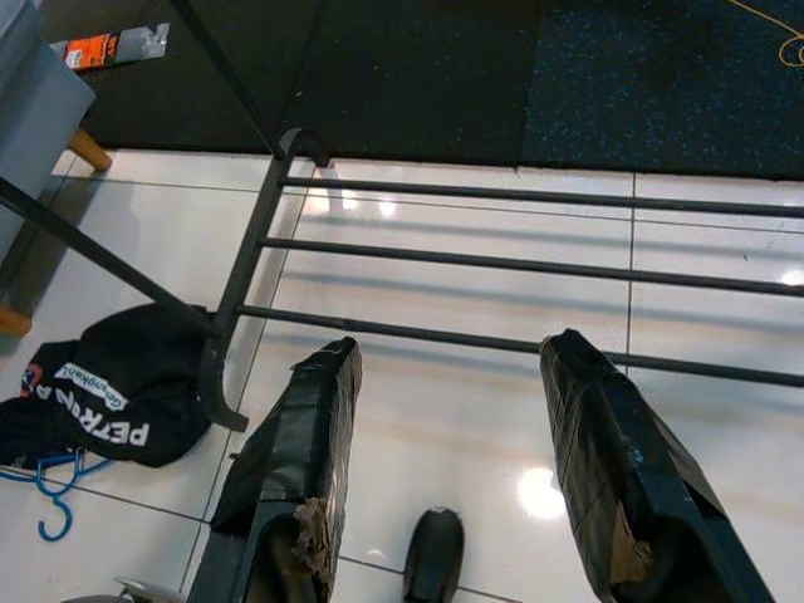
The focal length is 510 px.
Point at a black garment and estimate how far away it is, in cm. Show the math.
Pixel: (102, 402)
Opposite edges: (104, 318), (107, 458)
Size in pixels = √((107 − 104)² + (458 − 318)²) = 140 px
Actual size ≈ 21.2 cm
Depth = focal length × actual size / size in pixels = 510 × 21.2 / 140 = 77.2 cm
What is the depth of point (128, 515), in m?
0.689
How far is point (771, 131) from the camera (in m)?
0.707
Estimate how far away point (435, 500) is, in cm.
62.2
